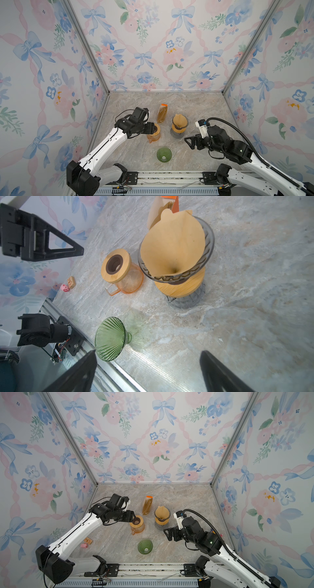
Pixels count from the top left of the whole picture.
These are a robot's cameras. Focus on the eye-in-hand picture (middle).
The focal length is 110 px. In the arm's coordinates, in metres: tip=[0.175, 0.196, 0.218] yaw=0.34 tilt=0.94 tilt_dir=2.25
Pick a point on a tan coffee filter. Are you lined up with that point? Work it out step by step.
Tan coffee filter: at (173, 245)
Spot straight below the gripper: (182, 347)
Gap right in the picture ≈ 0.024 m (measured parallel to the ground, though from here the point appears left of the landing spot)
Gap up in the picture ≈ 0.161 m
Picture right, in the arm's axes = (cos(yaw), sin(yaw)) = (cos(0.34), sin(0.34)) = (0.943, 0.333)
Picture up, in the arm's axes = (-sin(yaw), cos(yaw)) = (-0.333, 0.943)
Move = gap right × picture right + gap up × picture up = 0.024 × (0.943, 0.333) + 0.161 × (-0.333, 0.943) = (-0.031, 0.160) m
Goal = tip + move = (0.175, 0.196) + (-0.031, 0.160) = (0.144, 0.356) m
Distance to move = √((-0.031)² + 0.160²) = 0.163 m
Lined up (within 0.02 m)? 0.163 ≥ 0.02, so no
